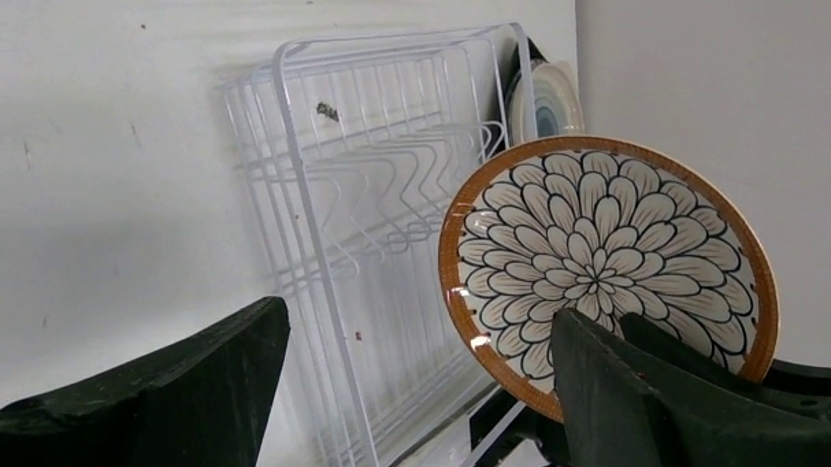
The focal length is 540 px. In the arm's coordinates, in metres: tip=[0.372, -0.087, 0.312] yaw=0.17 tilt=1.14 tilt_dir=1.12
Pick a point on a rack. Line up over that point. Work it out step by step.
Rack: at (363, 130)
Going straight down, the gripper lands at: (56, 259)
Gap right in the picture ≈ 0.262 m
Gap up in the picture ≈ 0.114 m
Picture right, in the arm's axes = (cos(yaw), sin(yaw)) = (cos(0.17), sin(0.17)) = (0.986, 0.169)
Picture up, in the arm's axes = (-sin(yaw), cos(yaw)) = (-0.169, 0.986)
Move = gap right × picture right + gap up × picture up = 0.262 × (0.986, 0.169) + 0.114 × (-0.169, 0.986) = (0.239, 0.157) m
Target = tip + move = (0.372, -0.087) + (0.239, 0.157) = (0.611, 0.070) m
Length of the move = √(0.239² + 0.157²) = 0.286 m
Lined up before moving (within 0.02 m)? 0.286 ≥ 0.02, so no
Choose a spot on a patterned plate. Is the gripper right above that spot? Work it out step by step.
Patterned plate: at (597, 226)
Going straight down, the gripper lands at: (56, 259)
Gap right in the picture ≈ 0.204 m
Gap up in the picture ≈ 0.023 m
Picture right, in the arm's axes = (cos(yaw), sin(yaw)) = (cos(0.17), sin(0.17)) = (0.986, 0.169)
Picture up, in the arm's axes = (-sin(yaw), cos(yaw)) = (-0.169, 0.986)
Move = gap right × picture right + gap up × picture up = 0.204 × (0.986, 0.169) + 0.023 × (-0.169, 0.986) = (0.197, 0.057) m
Target = tip + move = (0.372, -0.087) + (0.197, 0.057) = (0.569, -0.030) m
Length of the move = √(0.197² + 0.057²) = 0.205 m
Lined up (within 0.02 m)? 0.205 ≥ 0.02, so no
